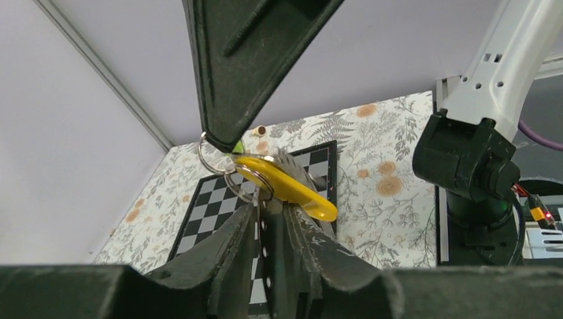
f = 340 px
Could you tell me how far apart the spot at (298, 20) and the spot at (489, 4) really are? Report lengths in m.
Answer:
0.553
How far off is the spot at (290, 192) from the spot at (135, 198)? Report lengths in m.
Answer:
0.850
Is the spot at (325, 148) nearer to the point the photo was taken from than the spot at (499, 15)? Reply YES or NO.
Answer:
NO
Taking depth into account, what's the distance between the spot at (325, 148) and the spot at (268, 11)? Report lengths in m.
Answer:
0.502
